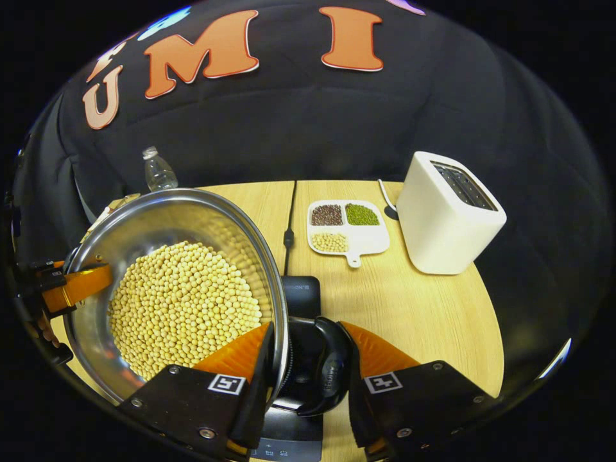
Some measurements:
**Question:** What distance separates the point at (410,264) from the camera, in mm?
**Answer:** It's roughly 339 millimeters from the lens.

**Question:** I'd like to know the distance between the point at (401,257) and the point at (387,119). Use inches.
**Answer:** ~16.3 inches

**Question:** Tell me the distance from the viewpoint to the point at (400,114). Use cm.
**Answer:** Somewhere near 43.7 centimeters.

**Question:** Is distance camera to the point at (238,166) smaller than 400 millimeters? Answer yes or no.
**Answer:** No

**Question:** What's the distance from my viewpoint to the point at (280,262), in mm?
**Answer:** The camera is 361 millimeters from the point at (280,262).

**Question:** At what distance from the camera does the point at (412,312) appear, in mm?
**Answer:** The camera is 269 millimeters from the point at (412,312).

